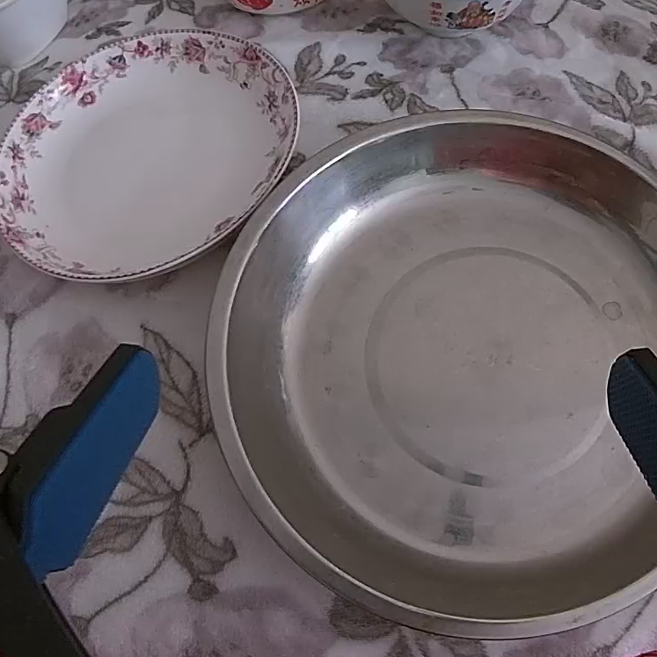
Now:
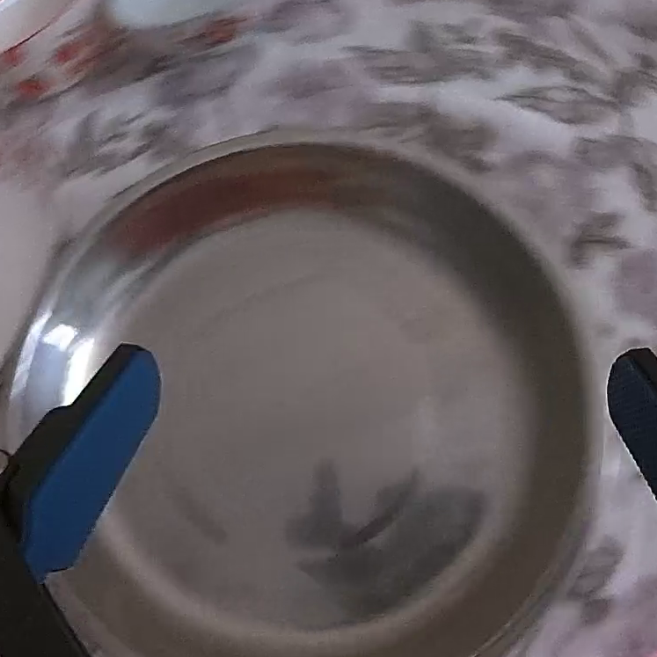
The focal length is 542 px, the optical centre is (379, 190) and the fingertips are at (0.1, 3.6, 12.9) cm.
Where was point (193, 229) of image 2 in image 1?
[432, 175]
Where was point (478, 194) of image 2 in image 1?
out of view
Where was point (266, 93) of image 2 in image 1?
[494, 84]
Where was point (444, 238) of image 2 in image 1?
[649, 247]
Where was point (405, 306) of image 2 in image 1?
[606, 291]
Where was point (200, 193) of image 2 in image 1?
[453, 147]
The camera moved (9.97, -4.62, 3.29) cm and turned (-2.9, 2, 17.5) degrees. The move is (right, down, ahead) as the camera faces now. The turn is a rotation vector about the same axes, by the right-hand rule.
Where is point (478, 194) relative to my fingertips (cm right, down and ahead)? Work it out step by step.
Match in image 1: out of view, so can't triangulate
Depth ≈ 20.8 cm
Right of the camera = (x - centre x) * depth / focal length = (478 - 379) * 20.8 / 542 = 3.8 cm
Down from the camera = (y - centre y) * depth / focal length = (194 - 190) * 20.8 / 542 = 0.2 cm
From the fingertips = (right, down, depth) - fingertips = (3.8, 0.2, 20.8) - (0.1, 3.6, 12.9) = (3.7, -3.4, 7.9) cm
Would the fingertips close on that exact spot? no
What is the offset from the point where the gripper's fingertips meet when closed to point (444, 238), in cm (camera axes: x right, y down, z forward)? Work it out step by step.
Match in image 1: (649, 247)
Lens distortion: too large to triangulate
Depth ≈ 22.1 cm
Right of the camera = (x - centre x) * depth / focal length = (444 - 379) * 22.1 / 542 = 2.7 cm
Down from the camera = (y - centre y) * depth / focal length = (238 - 190) * 22.1 / 542 = 2.0 cm
From the fingertips = (right, down, depth) - fingertips = (2.7, 2.0, 22.1) - (0.1, 3.6, 12.9) = (2.6, -1.6, 9.2) cm
Would the fingertips close on that exact spot? no
